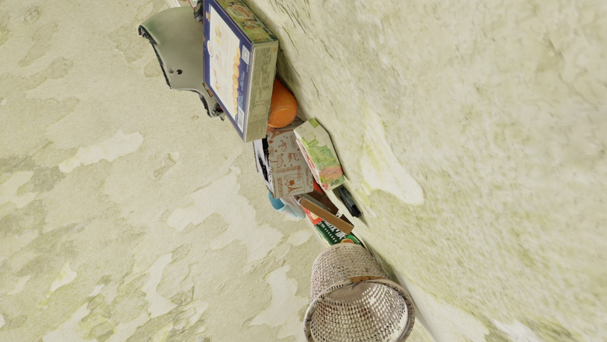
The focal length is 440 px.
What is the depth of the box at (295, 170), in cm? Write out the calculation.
Edges: (294, 120), (349, 233)
Physical size ≈ 24.9 cm
Size in the image = √((349 - 294)² + (233 - 120)²) = 126 px
Distance = focal length · physical size / size in the image = 440 · 24.9 / 126 = 87.0 cm
